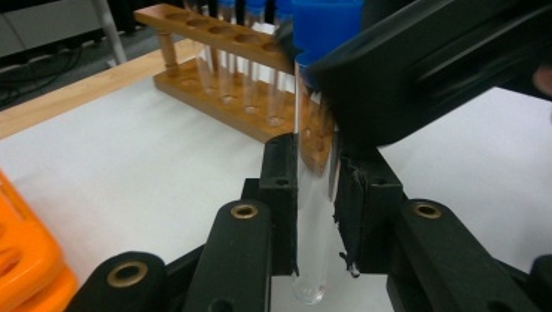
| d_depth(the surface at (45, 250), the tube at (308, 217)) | 73 millimetres |
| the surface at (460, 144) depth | 288 millimetres |
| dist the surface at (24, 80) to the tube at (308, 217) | 2084 millimetres |
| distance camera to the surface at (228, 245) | 61 millimetres |
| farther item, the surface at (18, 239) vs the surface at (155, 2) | The surface at (155, 2) |
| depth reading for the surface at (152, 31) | 2180 millimetres |
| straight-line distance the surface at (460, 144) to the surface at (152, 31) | 2294 millimetres |
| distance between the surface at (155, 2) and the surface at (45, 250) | 2436 millimetres |
